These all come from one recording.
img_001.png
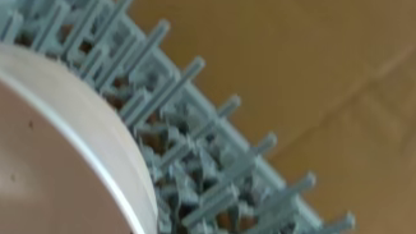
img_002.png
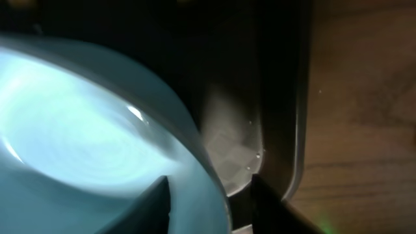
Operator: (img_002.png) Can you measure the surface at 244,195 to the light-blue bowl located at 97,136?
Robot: 3.4 inches or so.
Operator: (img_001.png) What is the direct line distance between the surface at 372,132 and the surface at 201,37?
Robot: Roughly 9.0 inches in a straight line.
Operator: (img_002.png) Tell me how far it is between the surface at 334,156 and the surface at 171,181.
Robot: That's roughly 3.6 inches.
